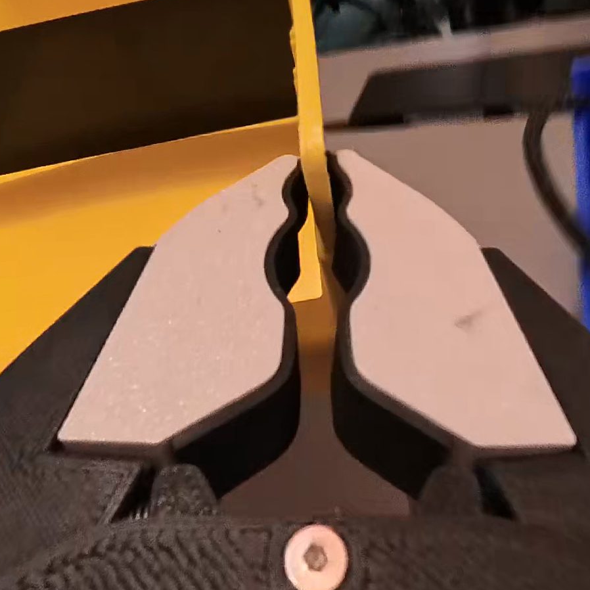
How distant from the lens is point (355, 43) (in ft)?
7.609

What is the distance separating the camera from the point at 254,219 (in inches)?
3.97

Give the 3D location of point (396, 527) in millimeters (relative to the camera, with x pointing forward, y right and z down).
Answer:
(58, 10, 22)

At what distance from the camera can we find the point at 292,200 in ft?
0.359

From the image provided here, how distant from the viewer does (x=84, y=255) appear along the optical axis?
239 millimetres

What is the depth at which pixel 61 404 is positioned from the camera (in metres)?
0.073

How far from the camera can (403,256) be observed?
0.304 feet

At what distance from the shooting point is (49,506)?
6.4cm

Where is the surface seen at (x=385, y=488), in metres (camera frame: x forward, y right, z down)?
(0.262, 0.043, 0.083)

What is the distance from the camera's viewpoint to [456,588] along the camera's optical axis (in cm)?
5.4

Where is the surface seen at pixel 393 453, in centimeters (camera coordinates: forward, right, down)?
(7.6, 1.3, 2.0)

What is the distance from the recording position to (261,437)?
78mm
